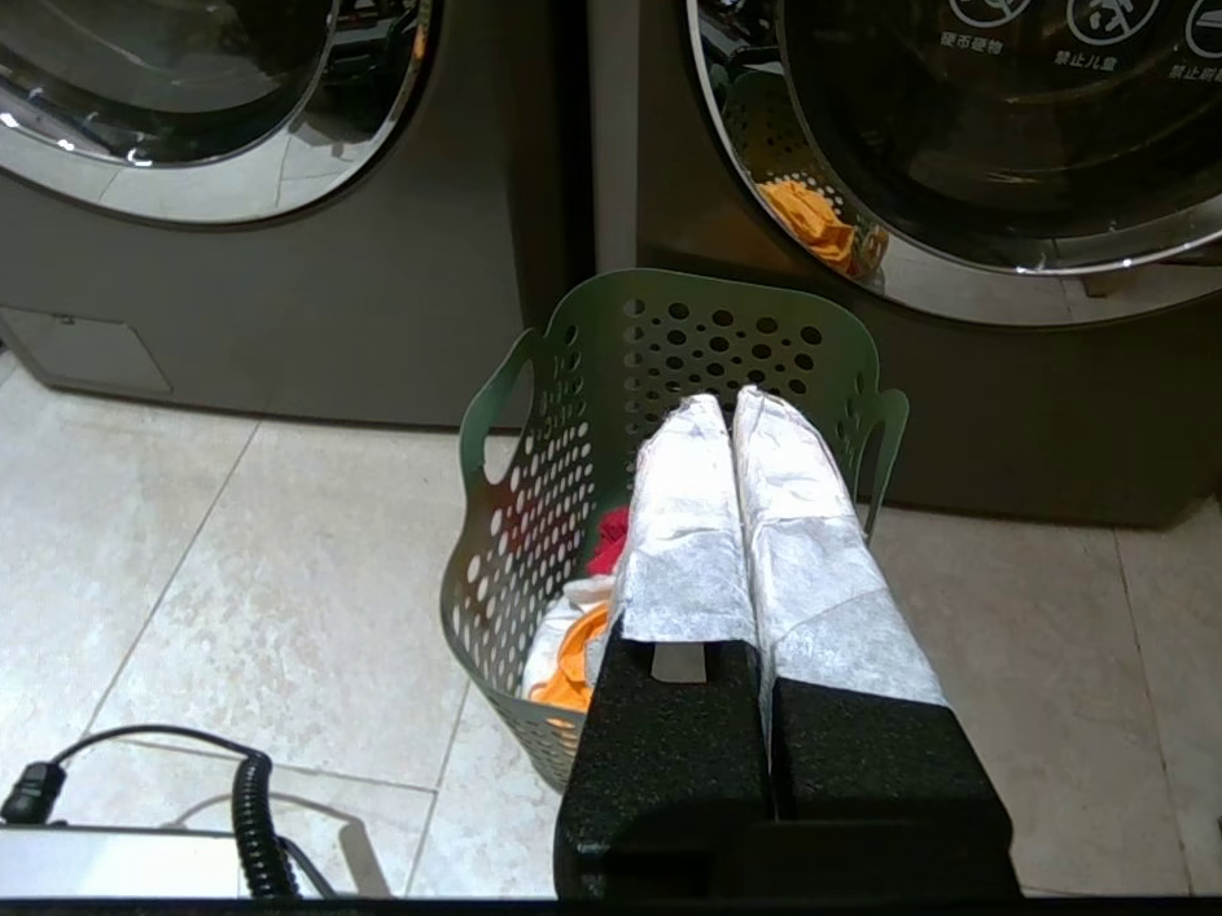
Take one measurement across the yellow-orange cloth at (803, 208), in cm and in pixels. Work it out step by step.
Actual span ≈ 9.0 cm
Opposite edges: (777, 180), (850, 259)
Span in pixels = √((850 - 777)² + (259 - 180)²) = 108 px
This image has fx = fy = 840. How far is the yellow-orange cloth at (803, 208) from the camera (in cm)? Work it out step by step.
Distance = focal length × actual span / span in pixels = 840 × 9.0 / 108 = 70.0 cm
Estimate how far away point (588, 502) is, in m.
0.885
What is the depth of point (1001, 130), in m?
0.599
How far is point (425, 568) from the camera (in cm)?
88.3
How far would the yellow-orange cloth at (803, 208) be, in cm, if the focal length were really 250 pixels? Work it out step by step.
Distance = focal length × actual span / span in pixels = 250 × 9.0 / 108 = 20.8 cm
